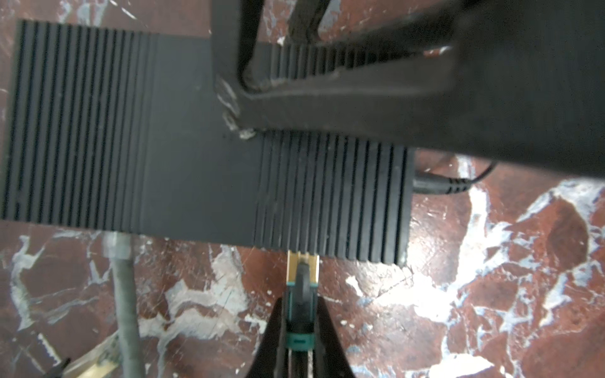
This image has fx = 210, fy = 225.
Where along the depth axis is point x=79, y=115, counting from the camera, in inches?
Roughly 2.9 in.
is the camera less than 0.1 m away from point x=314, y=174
Yes.
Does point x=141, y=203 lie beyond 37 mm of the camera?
Yes.
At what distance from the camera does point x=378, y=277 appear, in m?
Point x=378, y=277 sits about 0.097 m away.
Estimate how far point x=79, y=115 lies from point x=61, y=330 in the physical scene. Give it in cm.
Roughly 10.0 cm.
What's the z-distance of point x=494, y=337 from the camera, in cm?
9.6 cm.
